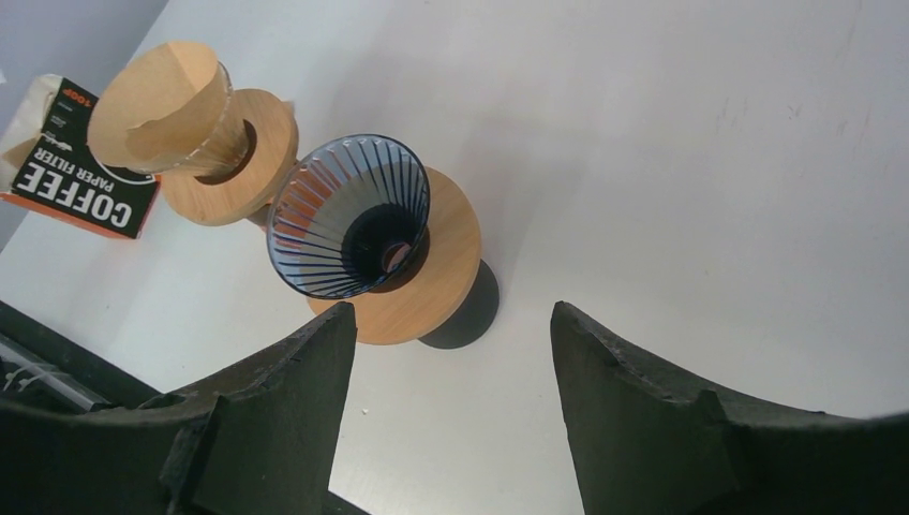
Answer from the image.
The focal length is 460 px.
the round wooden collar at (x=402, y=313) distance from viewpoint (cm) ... 27.3
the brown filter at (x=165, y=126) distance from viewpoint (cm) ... 28.3
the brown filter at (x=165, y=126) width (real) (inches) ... 3.7
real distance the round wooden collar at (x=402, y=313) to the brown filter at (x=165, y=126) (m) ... 0.187
